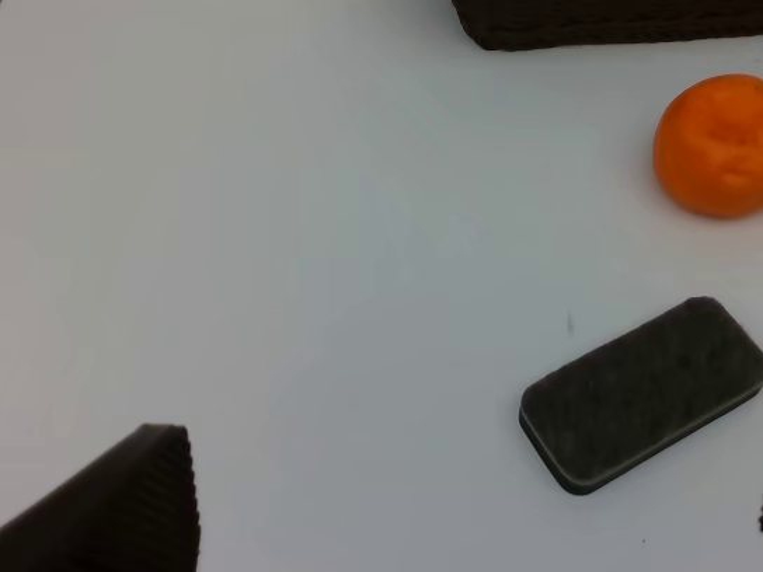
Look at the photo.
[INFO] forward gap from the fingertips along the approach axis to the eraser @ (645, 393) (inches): 8.7
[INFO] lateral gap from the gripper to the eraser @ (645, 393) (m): 0.082 right
